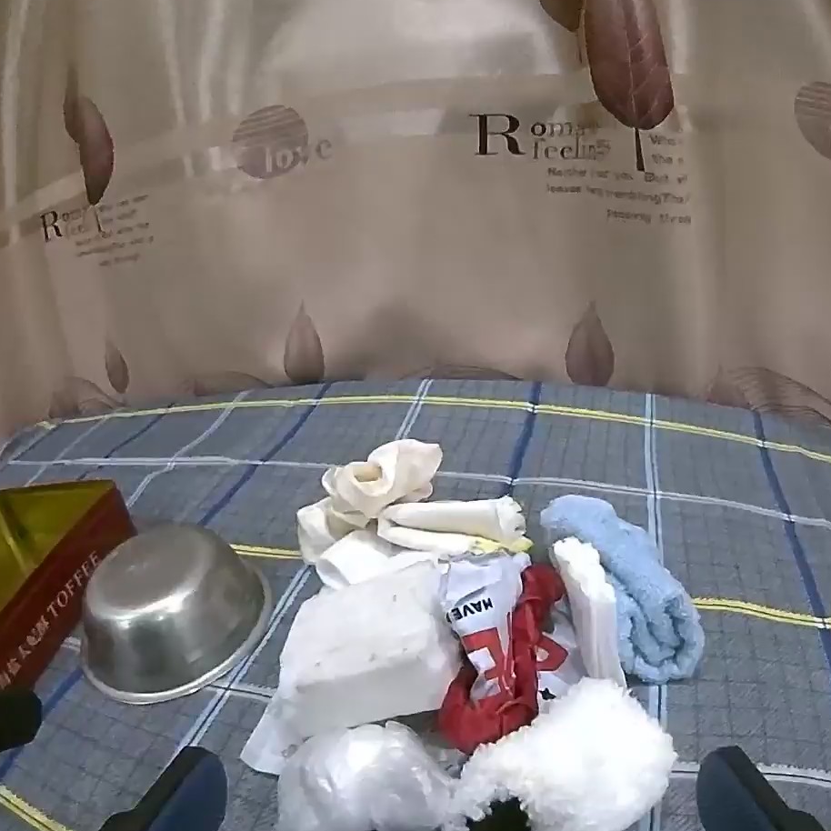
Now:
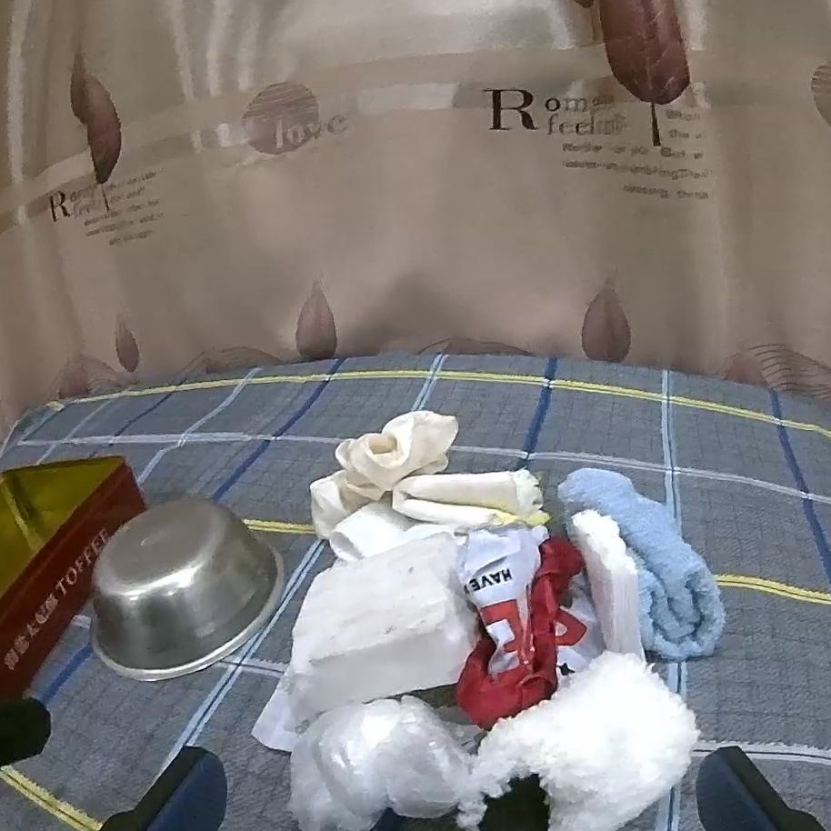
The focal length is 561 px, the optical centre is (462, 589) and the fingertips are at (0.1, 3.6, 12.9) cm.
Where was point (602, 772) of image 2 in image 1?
[580, 796]
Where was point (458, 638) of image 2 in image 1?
[440, 665]
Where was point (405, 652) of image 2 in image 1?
[389, 679]
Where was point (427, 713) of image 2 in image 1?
[410, 738]
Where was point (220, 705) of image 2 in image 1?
[207, 731]
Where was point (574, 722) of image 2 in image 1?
[552, 748]
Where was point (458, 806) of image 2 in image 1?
[441, 829]
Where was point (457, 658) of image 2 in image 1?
[440, 685]
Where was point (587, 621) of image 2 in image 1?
[569, 646]
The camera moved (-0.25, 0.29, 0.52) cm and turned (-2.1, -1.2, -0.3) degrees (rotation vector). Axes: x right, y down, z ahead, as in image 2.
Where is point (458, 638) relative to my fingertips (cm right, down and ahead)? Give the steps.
Match in image 1: (440, 665)
Lens distortion: small
With the camera's turn undone = (440, 665) rotated by (2.1, 1.2, 0.3) degrees = (451, 644)
Disparity in x = 451 - 458 = -7 px, too small to triangulate
Estimated depth ≈ 19.7 cm
Right of the camera = (x - centre x) × depth / focal length = (458 - 462) × 19.7 / 561 = -0.1 cm
Down from the camera = (y - centre y) × depth / focal length = (638 - 589) × 19.7 / 561 = 1.7 cm
Offset = (right, down, depth) - fingertips = (-0.1, 1.7, 19.7) - (0.1, 3.6, 12.9) = (-0.2, -1.9, 6.8) cm
Between the fingers? no
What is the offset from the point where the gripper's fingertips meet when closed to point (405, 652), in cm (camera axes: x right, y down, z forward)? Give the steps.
Match in image 1: (389, 679)
Lens distortion: small
With the camera's turn undone = (389, 679) rotated by (2.1, 1.2, 0.3) degrees = (401, 657)
Disparity in y = 657 - 652 = 5 px, too small to triangulate
Estimated depth ≈ 19.7 cm
Right of the camera = (x - centre x) × depth / focal length = (405 - 462) × 19.7 / 561 = -2.0 cm
Down from the camera = (y - centre y) × depth / focal length = (652 - 589) × 19.7 / 561 = 2.2 cm
Offset = (right, down, depth) - fingertips = (-2.0, 2.2, 19.7) - (0.1, 3.6, 12.9) = (-2.1, -1.4, 6.8) cm
Between the fingers? no
